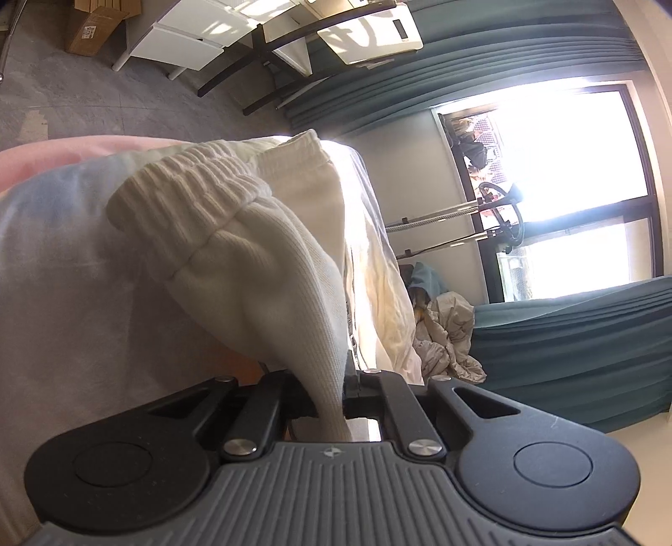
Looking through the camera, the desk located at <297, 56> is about 110.2 cm away.
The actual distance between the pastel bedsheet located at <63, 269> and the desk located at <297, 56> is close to 137.3 cm.
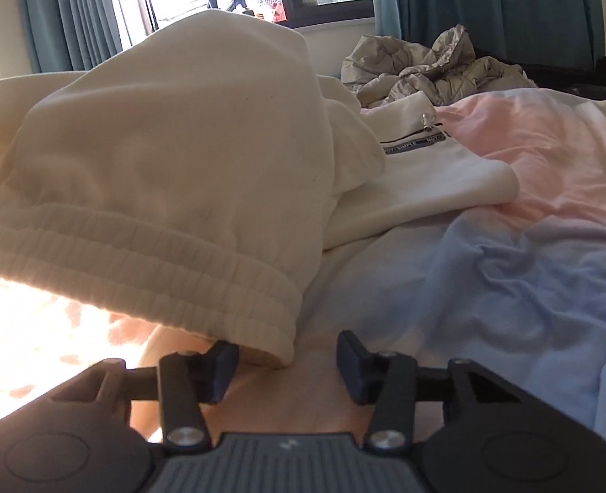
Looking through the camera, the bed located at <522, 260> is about 19.2 cm away.
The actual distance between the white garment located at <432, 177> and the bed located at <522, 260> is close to 12.0 cm.
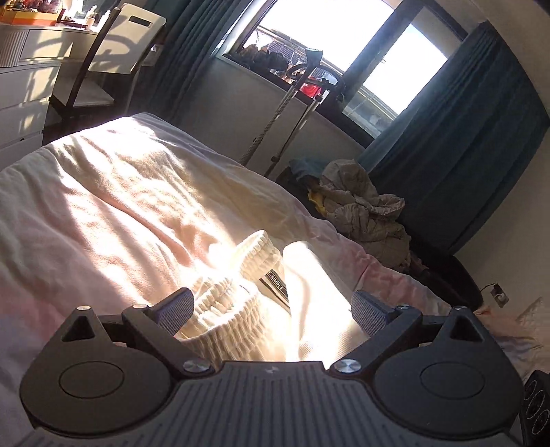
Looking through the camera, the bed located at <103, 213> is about 26.7 cm away.
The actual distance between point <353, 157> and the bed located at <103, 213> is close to 163.3 cm.
